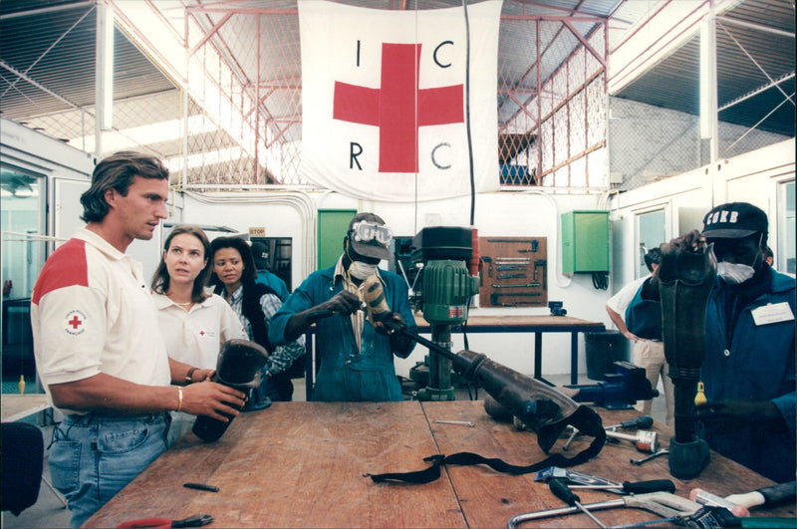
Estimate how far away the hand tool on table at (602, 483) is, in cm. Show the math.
Edges: (535, 475), (675, 490)
Real span across the view ≈ 31.7 cm
Span in pixels = √((675 - 535)² + (490 - 475)²) = 141 px
Focal length ≈ 430 px
Distance = focal length · real span / span in pixels = 430 · 31.7 / 141 = 96.7 cm
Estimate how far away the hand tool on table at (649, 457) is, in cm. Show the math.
Edges: (631, 464), (668, 450)
Real span across the view ≈ 10.4 cm
Span in pixels = √((668 - 631)² + (464 - 450)²) = 40 px
Distance = focal length · real span / span in pixels = 430 · 10.4 / 40 = 111.8 cm
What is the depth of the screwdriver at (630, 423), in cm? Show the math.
Edges: (605, 427), (653, 425)
Real span across the view ≈ 14.6 cm
Span in pixels = √((653 - 605)² + (427 - 425)²) = 48 px
Distance = focal length · real span / span in pixels = 430 · 14.6 / 48 = 130.8 cm
